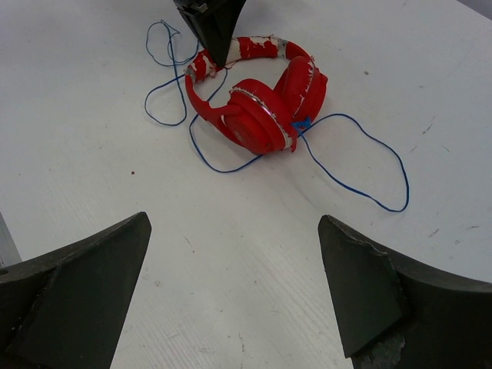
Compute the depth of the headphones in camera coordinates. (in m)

The headphones sits about 0.305 m away.

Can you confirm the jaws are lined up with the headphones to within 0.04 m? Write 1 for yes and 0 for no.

0

